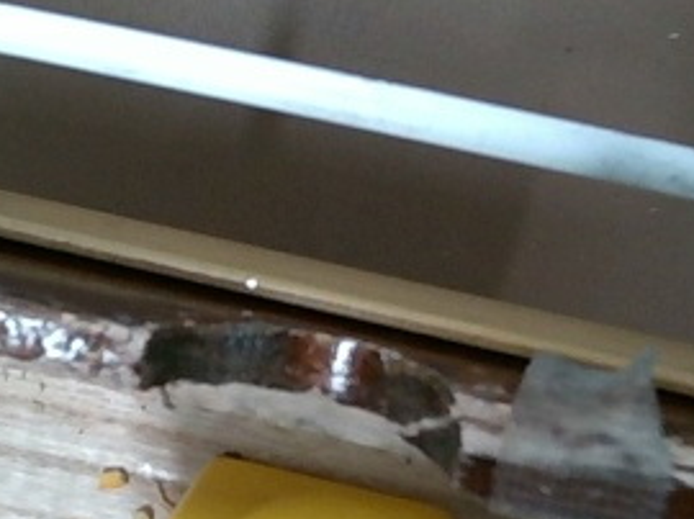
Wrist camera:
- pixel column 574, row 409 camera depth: 12.2 cm
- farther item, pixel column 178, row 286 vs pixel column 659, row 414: pixel column 178, row 286
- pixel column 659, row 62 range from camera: 28.3 cm
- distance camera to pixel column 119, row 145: 30.6 cm
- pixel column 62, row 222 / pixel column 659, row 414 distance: 9.5 cm
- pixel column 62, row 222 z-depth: 15.8 cm
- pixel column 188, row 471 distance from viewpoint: 19.5 cm
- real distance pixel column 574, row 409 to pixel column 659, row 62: 18.6 cm
